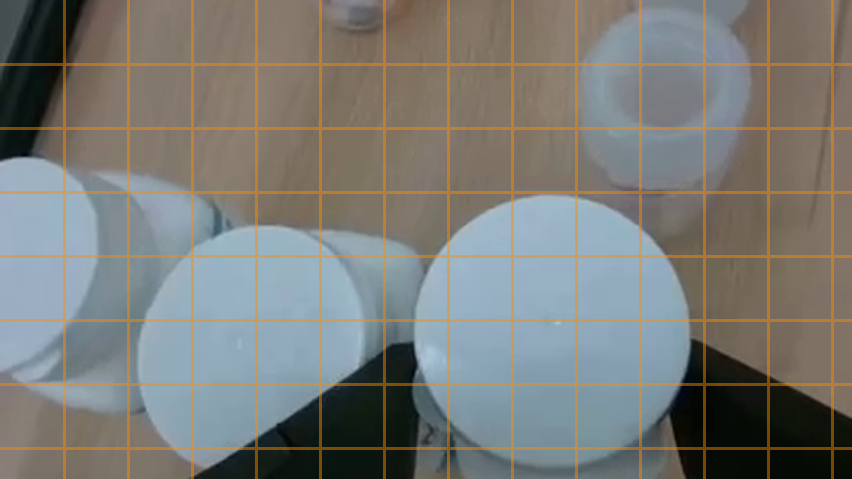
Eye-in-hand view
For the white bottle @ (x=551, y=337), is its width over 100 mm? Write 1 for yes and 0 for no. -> 0
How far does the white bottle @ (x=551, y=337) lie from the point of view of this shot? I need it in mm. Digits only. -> 98
